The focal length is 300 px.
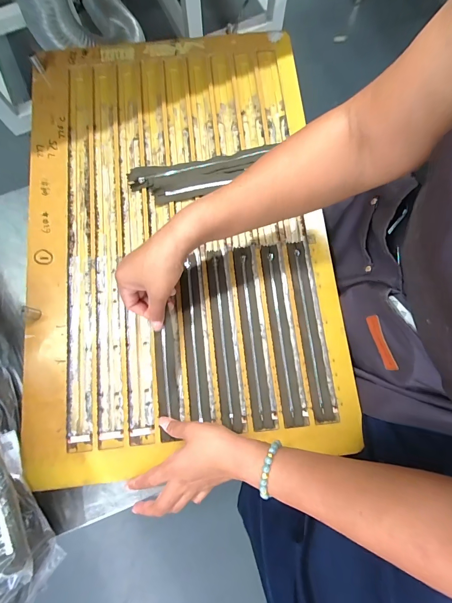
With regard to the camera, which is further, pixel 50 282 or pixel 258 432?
pixel 50 282

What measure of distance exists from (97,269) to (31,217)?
135mm

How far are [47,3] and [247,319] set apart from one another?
34.08 inches

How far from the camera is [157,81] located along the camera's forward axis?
0.52m

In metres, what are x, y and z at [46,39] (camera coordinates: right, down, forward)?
(-0.445, -0.647, 0.743)

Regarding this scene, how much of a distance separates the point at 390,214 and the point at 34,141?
55.3cm

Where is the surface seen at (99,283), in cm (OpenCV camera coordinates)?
(-18.9, -2.6, 44.7)

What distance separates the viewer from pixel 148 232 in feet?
1.52

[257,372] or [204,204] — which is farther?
[257,372]

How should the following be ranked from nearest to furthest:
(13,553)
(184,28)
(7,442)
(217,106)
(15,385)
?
(13,553) → (7,442) → (15,385) → (217,106) → (184,28)

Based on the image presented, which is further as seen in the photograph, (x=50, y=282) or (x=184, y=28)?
(x=184, y=28)

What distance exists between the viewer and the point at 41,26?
2.345ft

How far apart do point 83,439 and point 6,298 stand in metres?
0.25

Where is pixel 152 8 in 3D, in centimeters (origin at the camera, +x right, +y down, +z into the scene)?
(-30.8, -123.2, 126.5)

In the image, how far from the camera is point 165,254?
12.82 inches

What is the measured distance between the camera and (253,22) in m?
1.12

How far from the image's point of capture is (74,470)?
38.8 cm

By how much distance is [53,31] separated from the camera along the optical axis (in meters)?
0.73

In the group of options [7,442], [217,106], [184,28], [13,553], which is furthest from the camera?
[184,28]

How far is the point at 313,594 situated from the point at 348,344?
0.28 m

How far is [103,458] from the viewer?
0.39 meters

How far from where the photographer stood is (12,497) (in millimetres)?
323

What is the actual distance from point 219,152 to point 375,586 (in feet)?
1.93
